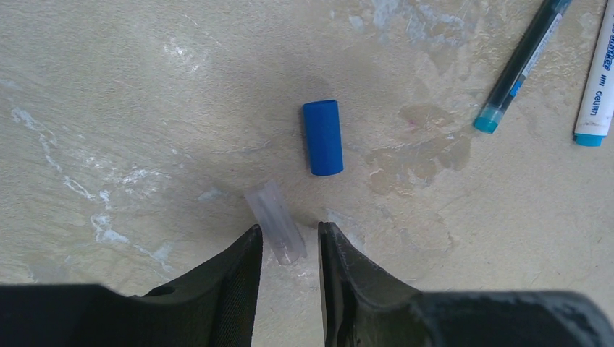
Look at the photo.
Query: Robot self-check: advance 0.01 m in gripper direction; still short of the blue cap at <321, 111>?
Result: yes
Query: How far to the side of the end effector does the blue cap at <321, 111> lie in m?
Result: right: 0.012 m
Query: Looking at the gripper, is the white marker pen off to its left or its right?
Result: right
Query: Tell me whether the jaws would still fall short of the white marker pen once pushed 0.06 m along their axis.
Result: no
